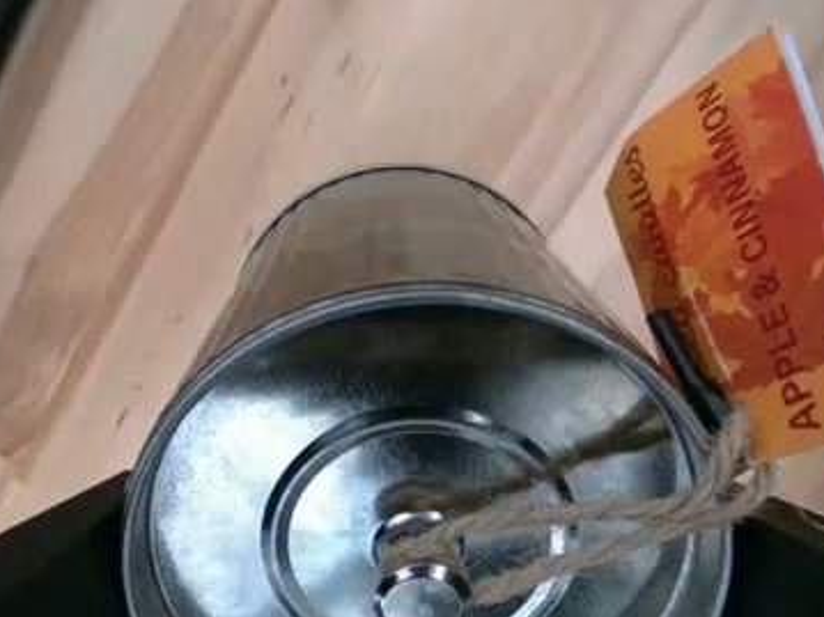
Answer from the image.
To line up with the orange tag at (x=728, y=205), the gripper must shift right.
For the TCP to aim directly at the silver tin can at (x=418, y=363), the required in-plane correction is two millimetres left and twenty-eight millimetres up.
